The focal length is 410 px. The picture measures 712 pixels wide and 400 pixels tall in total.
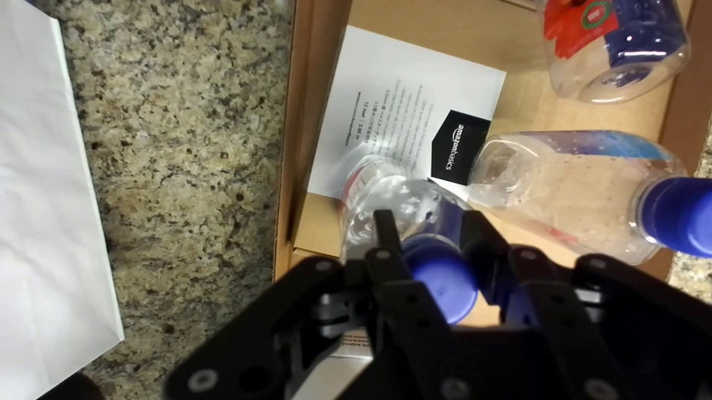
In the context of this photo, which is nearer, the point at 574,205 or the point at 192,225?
the point at 574,205

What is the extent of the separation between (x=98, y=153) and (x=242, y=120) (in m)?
0.118

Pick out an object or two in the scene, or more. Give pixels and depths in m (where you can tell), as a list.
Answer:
- shallow cardboard tray [314,225]: 0.322 m
- white package [412,100]: 0.311 m
- clear bottle [384,205]
- blue-capped bottle [562,188]: 0.209 m

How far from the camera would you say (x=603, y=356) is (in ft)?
0.249

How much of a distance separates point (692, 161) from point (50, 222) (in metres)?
0.462

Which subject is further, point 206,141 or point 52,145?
point 206,141

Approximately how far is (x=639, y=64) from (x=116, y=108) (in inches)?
14.26

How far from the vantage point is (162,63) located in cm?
31.8

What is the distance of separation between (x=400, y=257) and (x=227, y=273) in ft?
0.871

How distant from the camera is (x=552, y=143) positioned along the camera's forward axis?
232mm

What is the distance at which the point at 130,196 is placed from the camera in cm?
33.6

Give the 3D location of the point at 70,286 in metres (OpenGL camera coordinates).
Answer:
(-0.174, -0.052, -0.247)

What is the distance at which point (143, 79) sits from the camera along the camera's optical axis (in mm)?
319

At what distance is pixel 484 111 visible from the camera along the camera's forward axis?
0.317m

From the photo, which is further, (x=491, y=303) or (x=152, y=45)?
(x=152, y=45)

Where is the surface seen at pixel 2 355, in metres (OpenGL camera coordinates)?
(-0.171, -0.075, -0.196)

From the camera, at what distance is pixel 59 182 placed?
0.254m

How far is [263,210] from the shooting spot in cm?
34.6
